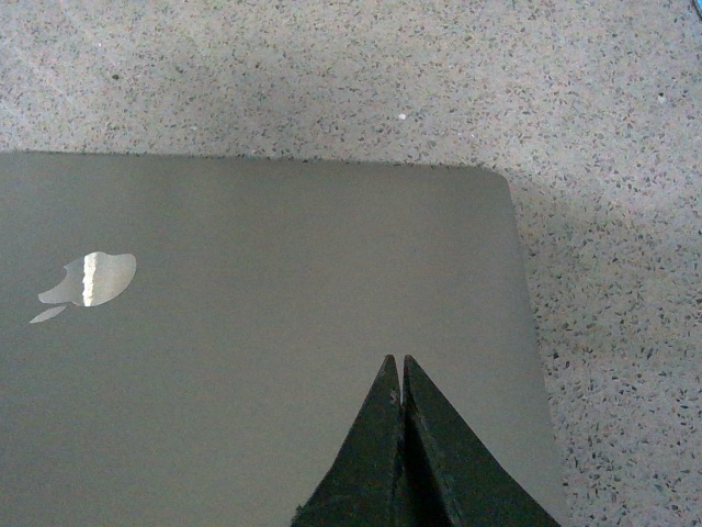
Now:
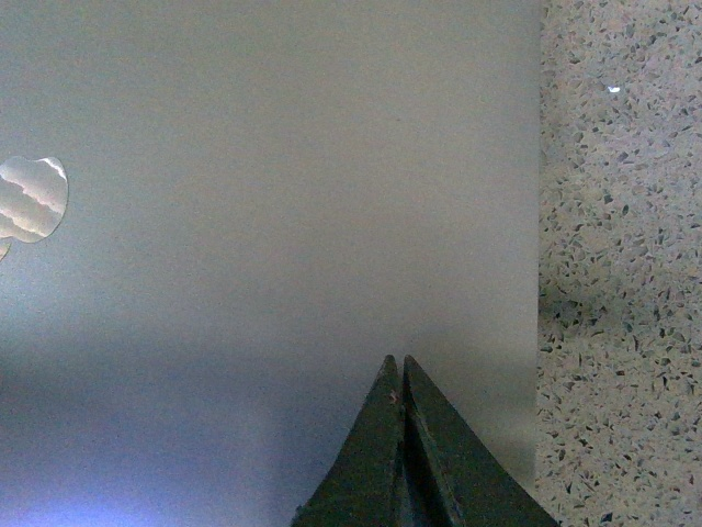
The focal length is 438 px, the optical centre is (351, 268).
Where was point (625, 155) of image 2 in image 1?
[567, 324]
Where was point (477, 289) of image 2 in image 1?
hidden
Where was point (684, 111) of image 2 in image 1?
[606, 296]
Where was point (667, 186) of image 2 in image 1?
[595, 348]
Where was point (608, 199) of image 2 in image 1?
[555, 356]
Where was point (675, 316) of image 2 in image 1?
[601, 443]
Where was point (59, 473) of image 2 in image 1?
out of view
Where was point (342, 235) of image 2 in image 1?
hidden
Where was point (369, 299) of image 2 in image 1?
hidden
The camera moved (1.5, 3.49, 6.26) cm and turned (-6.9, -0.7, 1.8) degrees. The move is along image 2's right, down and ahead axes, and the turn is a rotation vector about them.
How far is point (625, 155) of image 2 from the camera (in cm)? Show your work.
Match in image 1: (567, 324)
Lens distortion: small
Corrected for the turn = (567, 324) rotated by (6.9, 0.7, -1.8) degrees = (573, 264)
Parallax in y = 264 - 155 = 109 px
Pixels from centre = 264 - 268 = -4 px
Depth = (focal length * move down - pixels from centre * move ahead) / parallax = (438 * 3.49 - (-4) * 6.26) / 109 = (1528.62 - (-25.04)) / 109 = 1553.66 / 109 = 14.3 cm
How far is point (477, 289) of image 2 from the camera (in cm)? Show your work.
Match in image 1: hidden, so can't triangulate
Depth by eye: about 11.8 cm
